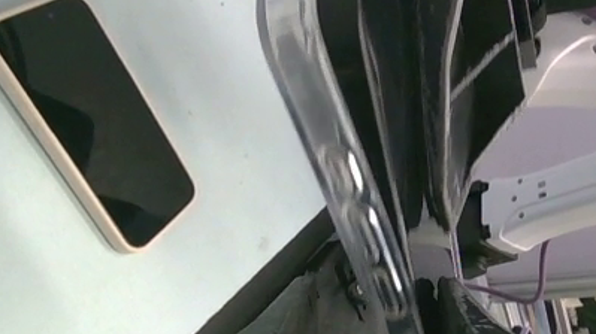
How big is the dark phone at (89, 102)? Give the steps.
Real size ≈ 14.7 cm
Opposite edges: (30, 8), (166, 226)
Apparent size = sqrt((166 - 30)^2 + (226 - 8)^2) = 257 px
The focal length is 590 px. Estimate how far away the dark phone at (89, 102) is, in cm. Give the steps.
Distance = focal length * real size / apparent size = 590 * 14.7 / 257 = 33.7 cm
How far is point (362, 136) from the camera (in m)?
0.114
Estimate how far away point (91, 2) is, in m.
0.365
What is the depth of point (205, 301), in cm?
41.5
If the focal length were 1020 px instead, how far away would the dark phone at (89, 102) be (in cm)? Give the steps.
Distance = focal length * real size / apparent size = 1020 * 14.7 / 257 = 58.3 cm
